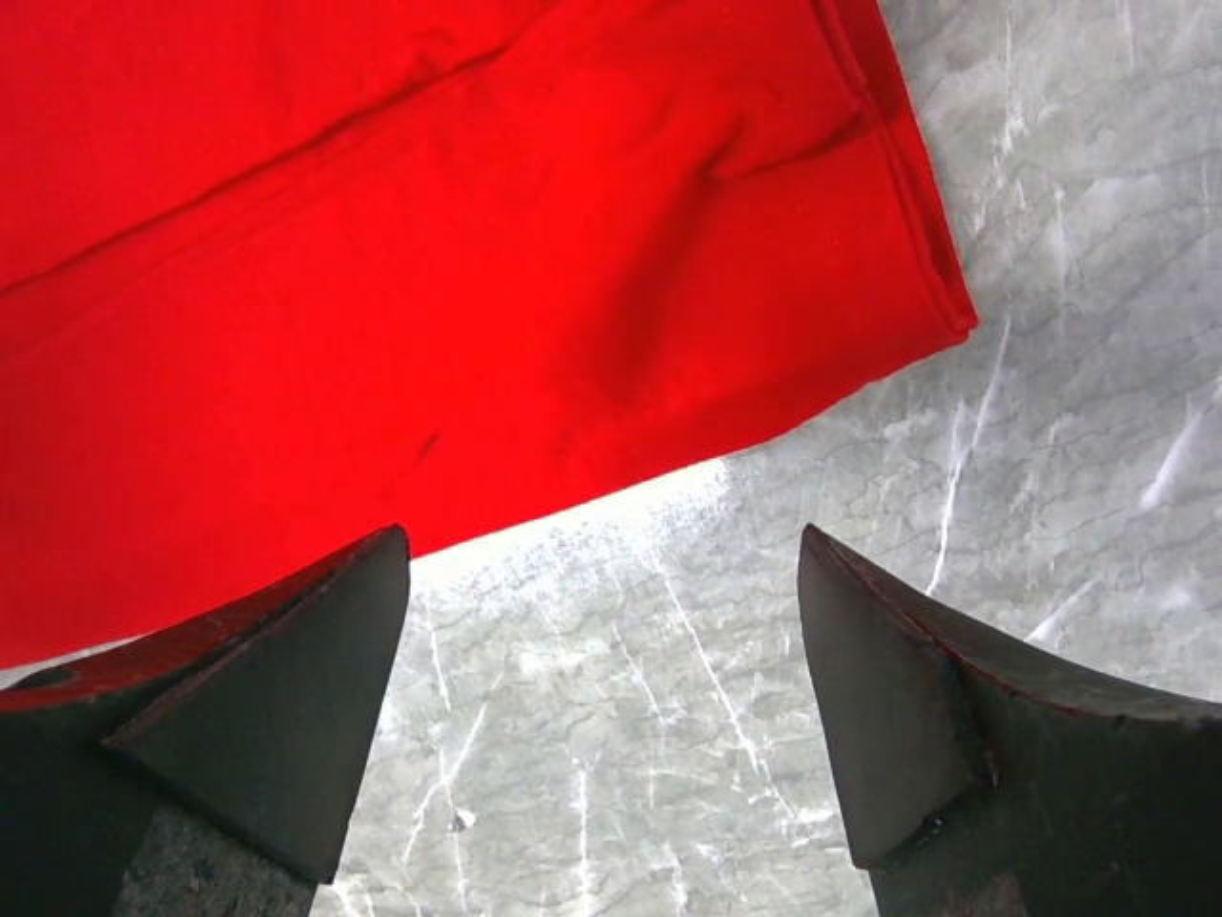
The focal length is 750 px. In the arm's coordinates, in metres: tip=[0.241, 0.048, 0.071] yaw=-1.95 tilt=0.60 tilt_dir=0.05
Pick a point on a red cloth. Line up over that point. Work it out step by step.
Red cloth: at (451, 268)
Spot straight below the gripper: (672, 449)
Gap right in the image ~ -0.060 m
Gap up in the image ~ 0.048 m
Image right, in the arm's axes = (cos(yaw), sin(yaw)) = (cos(-1.95), sin(-1.95)) = (-0.370, -0.929)
Image up, in the arm's axes = (-sin(yaw), cos(yaw)) = (0.929, -0.370)
Move = gap right * image right + gap up * image up = -0.060 * (-0.370, -0.929) + 0.048 * (0.929, -0.370) = (0.067, 0.038) m
Goal = tip + move = (0.241, 0.048) + (0.067, 0.038) = (0.308, 0.086) m
Distance to move = sqrt(0.067**2 + 0.038**2) = 0.077 m
Lined up before moving (within 0.02 m)? 0.077 >= 0.02, so no
